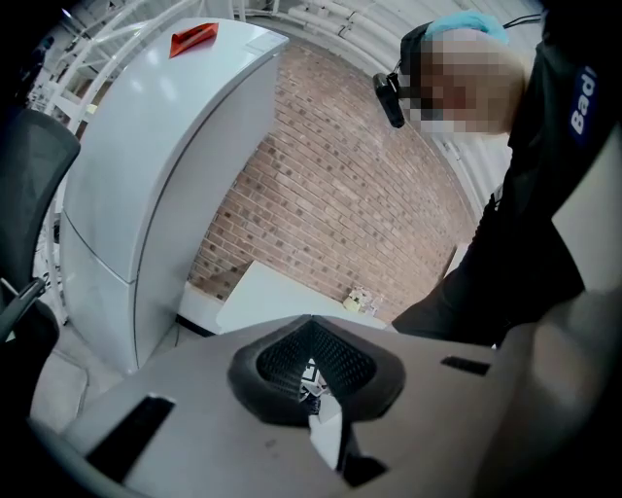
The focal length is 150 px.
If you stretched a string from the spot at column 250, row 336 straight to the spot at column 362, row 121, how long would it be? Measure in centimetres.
131.9 centimetres
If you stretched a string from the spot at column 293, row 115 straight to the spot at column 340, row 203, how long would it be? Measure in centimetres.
66.9 centimetres
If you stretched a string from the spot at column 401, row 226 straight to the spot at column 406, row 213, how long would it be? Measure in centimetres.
11.9 centimetres
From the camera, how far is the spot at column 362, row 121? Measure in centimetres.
86.0 centimetres
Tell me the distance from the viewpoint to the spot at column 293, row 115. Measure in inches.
29.9 inches
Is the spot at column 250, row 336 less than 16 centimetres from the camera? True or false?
true
